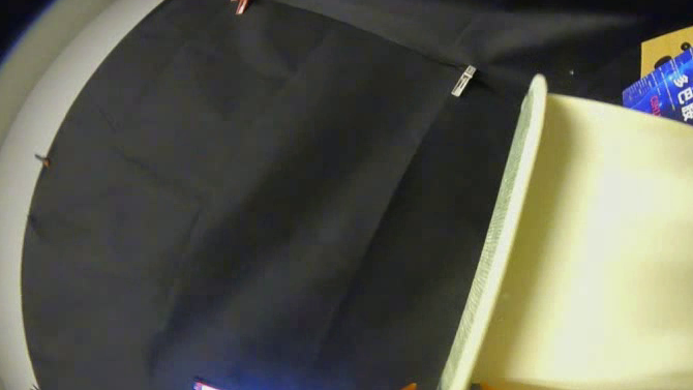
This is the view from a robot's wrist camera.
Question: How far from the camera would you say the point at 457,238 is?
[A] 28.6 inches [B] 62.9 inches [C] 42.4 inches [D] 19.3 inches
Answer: A

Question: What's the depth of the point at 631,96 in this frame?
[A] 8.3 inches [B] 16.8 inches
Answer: B

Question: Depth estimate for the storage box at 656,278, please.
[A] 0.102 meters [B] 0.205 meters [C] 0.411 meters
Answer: A

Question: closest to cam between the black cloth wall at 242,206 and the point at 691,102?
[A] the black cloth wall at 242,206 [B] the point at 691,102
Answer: B

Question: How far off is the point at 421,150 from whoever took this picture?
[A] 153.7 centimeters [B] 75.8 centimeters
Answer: B

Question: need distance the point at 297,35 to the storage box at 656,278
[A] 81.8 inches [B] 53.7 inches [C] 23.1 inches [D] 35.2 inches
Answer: D

